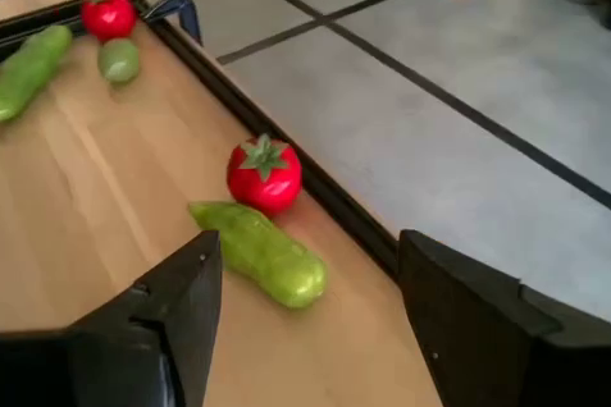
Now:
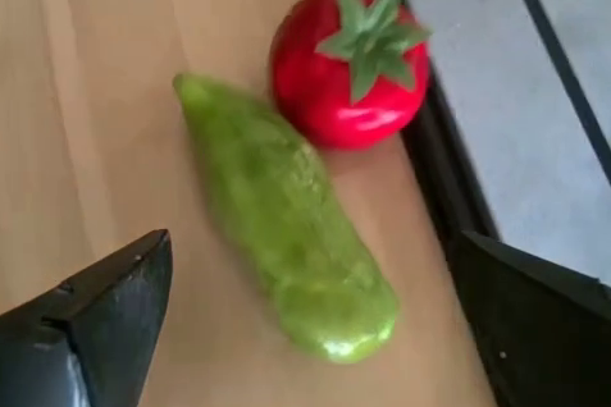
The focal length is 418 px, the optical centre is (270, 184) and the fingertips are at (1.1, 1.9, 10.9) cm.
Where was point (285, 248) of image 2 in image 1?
[256, 252]
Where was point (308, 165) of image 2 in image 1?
[255, 216]
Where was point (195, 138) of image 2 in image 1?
[203, 227]
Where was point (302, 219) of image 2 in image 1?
[259, 237]
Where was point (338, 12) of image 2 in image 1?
[243, 151]
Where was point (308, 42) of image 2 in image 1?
[236, 168]
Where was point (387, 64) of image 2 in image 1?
[273, 162]
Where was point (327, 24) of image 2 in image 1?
[241, 158]
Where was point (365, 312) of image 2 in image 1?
[302, 265]
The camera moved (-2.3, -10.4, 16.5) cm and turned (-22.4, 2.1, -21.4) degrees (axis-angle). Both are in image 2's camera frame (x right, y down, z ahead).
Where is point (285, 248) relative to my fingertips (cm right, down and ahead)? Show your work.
Match in image 1: (256, 252)
Lens distortion: small
Corrected for the turn = (256, 252) rotated by (22.4, -2.1, 21.4) degrees = (247, 77)
Shift in y = 77 - 248 = -171 px
Pixels from centre = 77 - 184 = -107 px
Depth = (focal length · move down - pixels from centre · move ahead) / shift = (418 · (-10.4) - (-107) · 16.5) / (-171) = (-4347.2 - (-1765.5)) / (-171) = -2581.7 / (-171) = 15.1 cm
Right of the camera = (x - centre x) · depth / focal length = (285 - 270) · 15.1 / 418 = 0.5 cm
Down from the camera = (y - centre y) · depth / focal length = (248 - 184) · 15.1 / 418 = 2.3 cm
From the fingertips = (right, down, depth) - fingertips = (0.5, 2.3, 15.1) - (1.1, 1.9, 10.9) = (-0.6, 0.4, 4.2) cm
Is that point where the fingertips would close? no
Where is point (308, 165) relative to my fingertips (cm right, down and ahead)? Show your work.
Match in image 1: (255, 216)
Lens distortion: small
Corrected for the turn = (255, 216) rotated by (22.4, -2.1, 21.4) degrees = (259, 41)
Shift in y = 41 - 165 = -124 px
Pixels from centre = 41 - 184 = -143 px
Depth = (focal length · move down - pixels from centre · move ahead) / shift = (418 · (-10.4) - (-143) · 16.5) / (-124) = (-4347.2 - (-2359.5)) / (-124) = -1987.7 / (-124) = 16.0 cm
Right of the camera = (x - centre x) · depth / focal length = (308 - 270) · 16.0 / 418 = 1.5 cm
Down from the camera = (y - centre y) · depth / focal length = (165 - 184) · 16.0 / 418 = -0.7 cm
From the fingertips = (right, down, depth) - fingertips = (1.5, -0.7, 16.0) - (1.1, 1.9, 10.9) = (0.4, -2.6, 5.1) cm
Is that point where the fingertips would close? no
